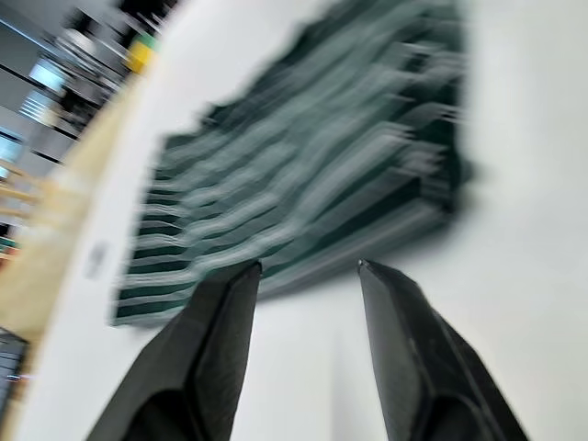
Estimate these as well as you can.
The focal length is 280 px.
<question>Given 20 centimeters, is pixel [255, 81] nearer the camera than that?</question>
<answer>no</answer>
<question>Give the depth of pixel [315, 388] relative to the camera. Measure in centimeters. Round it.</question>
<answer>The depth is 14 centimeters.</answer>
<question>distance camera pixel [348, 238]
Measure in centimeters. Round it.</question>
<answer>It's 14 centimeters away.</answer>
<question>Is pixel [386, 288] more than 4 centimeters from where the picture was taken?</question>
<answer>yes</answer>
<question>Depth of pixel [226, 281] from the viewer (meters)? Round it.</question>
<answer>Estimated at 0.07 meters.</answer>
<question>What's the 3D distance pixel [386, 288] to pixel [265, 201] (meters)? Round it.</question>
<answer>About 0.16 meters apart.</answer>
